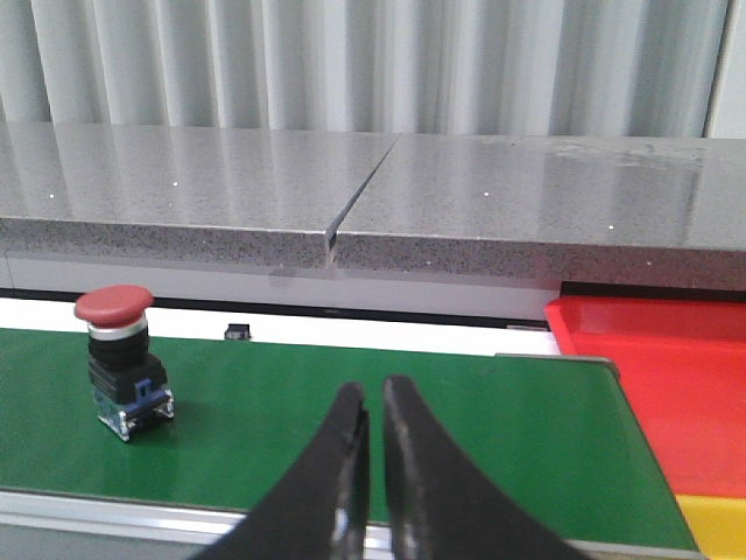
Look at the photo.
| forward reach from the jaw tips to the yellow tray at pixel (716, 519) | 6.0 in |
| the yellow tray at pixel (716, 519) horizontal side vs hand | right |
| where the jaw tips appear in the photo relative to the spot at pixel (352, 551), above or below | above |
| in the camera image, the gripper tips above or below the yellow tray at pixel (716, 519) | above |
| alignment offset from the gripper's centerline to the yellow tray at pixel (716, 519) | right by 7.3 in; down by 6.7 in |
